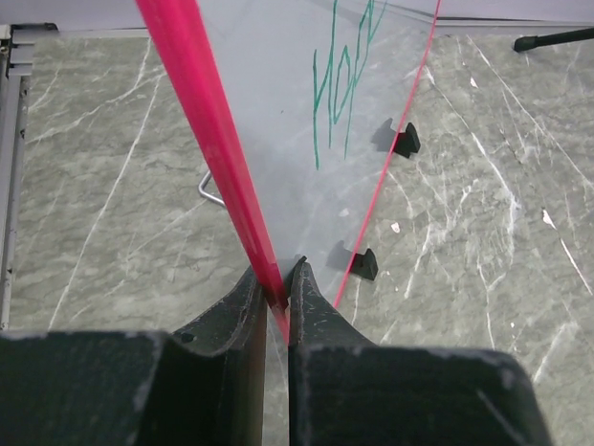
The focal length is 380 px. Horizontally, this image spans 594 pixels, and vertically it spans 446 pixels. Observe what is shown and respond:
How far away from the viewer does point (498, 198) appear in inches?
15.68

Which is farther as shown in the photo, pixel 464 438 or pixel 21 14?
pixel 21 14

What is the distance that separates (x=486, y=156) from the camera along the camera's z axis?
1.388 ft

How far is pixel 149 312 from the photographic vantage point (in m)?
0.290

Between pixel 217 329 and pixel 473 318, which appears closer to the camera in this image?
pixel 217 329

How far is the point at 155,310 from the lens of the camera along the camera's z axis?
11.46 inches

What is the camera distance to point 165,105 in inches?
15.01

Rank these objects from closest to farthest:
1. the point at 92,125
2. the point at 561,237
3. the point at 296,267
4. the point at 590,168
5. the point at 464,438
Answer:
the point at 464,438 → the point at 296,267 → the point at 92,125 → the point at 561,237 → the point at 590,168

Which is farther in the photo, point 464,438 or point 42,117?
point 42,117

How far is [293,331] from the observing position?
8.4 cm

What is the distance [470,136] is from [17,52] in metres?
0.503

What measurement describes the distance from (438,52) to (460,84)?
0.192ft

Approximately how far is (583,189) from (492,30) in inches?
10.88

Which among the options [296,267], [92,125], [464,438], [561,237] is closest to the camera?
[464,438]

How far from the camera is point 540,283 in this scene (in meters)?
0.359

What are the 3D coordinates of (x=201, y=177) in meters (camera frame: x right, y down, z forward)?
(-0.090, -0.042, 0.351)

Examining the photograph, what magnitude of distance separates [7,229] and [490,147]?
487 millimetres

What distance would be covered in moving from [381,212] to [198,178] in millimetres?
178

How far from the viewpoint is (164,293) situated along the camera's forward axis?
11.73 inches

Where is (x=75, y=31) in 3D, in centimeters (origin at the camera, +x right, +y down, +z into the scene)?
(-25.2, -21.7, 42.2)

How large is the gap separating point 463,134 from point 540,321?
216mm

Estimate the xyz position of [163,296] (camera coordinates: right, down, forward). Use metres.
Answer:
(-0.107, 0.058, 0.297)

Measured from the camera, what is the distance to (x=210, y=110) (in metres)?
0.071
